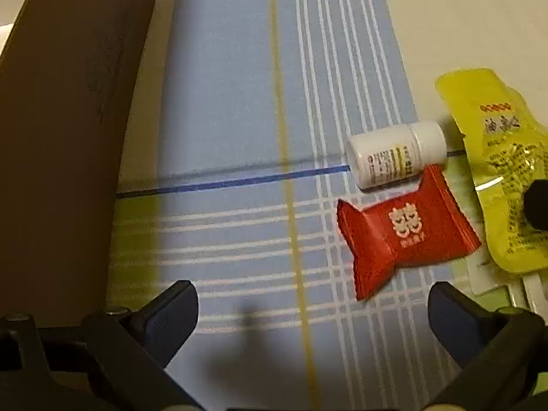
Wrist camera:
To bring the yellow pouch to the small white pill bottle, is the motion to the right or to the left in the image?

left

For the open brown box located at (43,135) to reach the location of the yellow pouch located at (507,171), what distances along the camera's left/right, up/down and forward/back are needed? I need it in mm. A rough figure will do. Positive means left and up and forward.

(-190, -13, +38)

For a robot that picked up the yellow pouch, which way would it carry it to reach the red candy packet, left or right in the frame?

left

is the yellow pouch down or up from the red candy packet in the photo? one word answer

up

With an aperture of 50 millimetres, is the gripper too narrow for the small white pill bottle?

No

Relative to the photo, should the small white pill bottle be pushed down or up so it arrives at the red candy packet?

down

